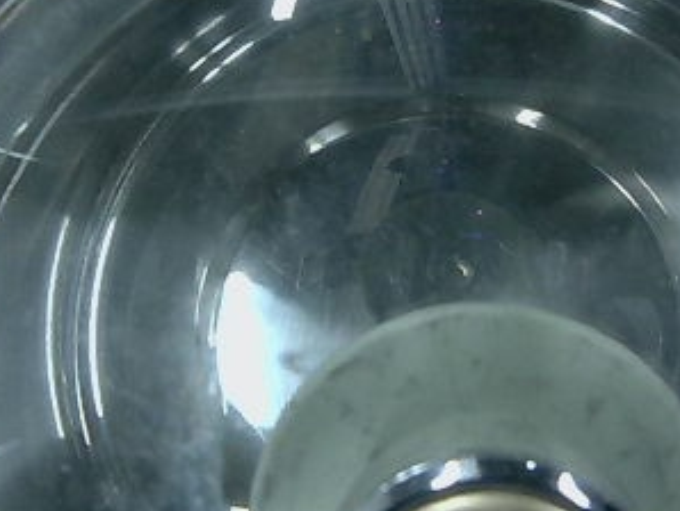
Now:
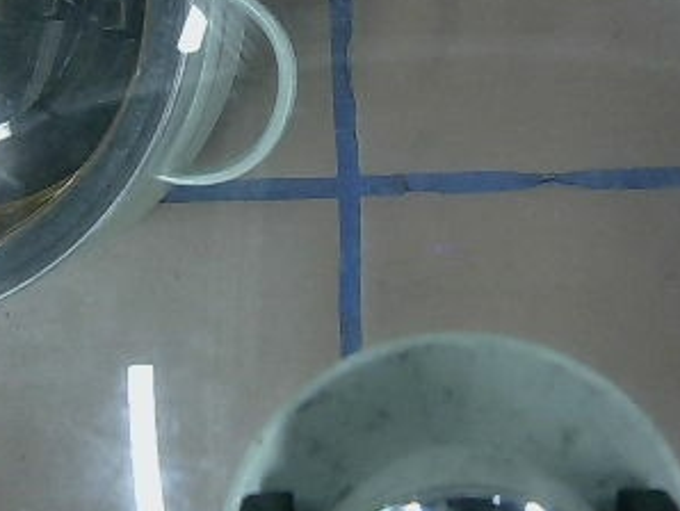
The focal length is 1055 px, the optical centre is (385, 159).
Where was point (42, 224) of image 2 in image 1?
out of view
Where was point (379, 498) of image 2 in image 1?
moved
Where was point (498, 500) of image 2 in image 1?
moved
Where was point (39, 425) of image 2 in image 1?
out of view
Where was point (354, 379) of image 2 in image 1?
moved
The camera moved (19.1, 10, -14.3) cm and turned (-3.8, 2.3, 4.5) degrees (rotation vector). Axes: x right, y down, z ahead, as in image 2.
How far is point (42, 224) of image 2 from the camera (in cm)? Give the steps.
Same point in image 1: out of view, so can't triangulate
Depth by eye: about 36.0 cm
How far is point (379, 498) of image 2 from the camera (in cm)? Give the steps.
Same point in image 1: it moved, so can't triangulate
Depth by eye: about 13.8 cm
